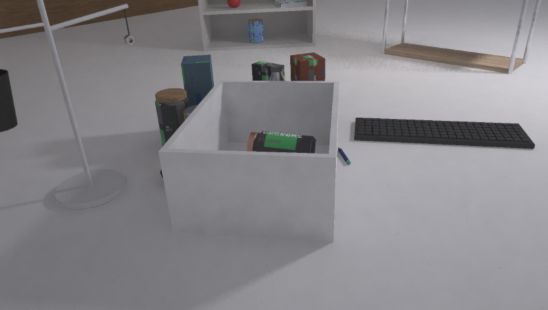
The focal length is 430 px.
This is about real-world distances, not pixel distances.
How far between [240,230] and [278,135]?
20.9 cm

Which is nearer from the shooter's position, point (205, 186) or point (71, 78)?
point (205, 186)

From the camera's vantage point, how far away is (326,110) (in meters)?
1.058

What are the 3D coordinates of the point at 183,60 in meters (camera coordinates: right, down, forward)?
(-0.236, -0.248, 1.116)

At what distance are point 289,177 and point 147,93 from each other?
0.991m

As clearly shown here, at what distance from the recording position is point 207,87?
44.06 inches

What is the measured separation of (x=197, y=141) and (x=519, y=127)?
0.836 metres

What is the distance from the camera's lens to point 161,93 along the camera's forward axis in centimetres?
106.4

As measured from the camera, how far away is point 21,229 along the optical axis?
830mm

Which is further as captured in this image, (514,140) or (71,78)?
(71,78)

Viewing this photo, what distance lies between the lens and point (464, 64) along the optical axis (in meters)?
1.681

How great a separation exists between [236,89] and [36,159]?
548mm

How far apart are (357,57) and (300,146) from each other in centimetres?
114.6

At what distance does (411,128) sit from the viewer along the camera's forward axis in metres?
1.141

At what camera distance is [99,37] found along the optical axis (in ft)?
8.179

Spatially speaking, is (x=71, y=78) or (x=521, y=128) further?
(x=71, y=78)

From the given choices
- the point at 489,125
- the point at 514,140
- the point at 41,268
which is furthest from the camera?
the point at 489,125

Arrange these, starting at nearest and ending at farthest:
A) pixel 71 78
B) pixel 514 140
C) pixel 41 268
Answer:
1. pixel 41 268
2. pixel 514 140
3. pixel 71 78

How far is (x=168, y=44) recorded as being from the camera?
88.55 inches

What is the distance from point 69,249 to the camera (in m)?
0.769

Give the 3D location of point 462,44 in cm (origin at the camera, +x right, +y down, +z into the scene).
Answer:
(88.4, -51.7, 200.0)

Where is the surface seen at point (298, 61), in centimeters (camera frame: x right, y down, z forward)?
(6.1, -22.8, 103.9)

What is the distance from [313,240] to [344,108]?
66.4 cm
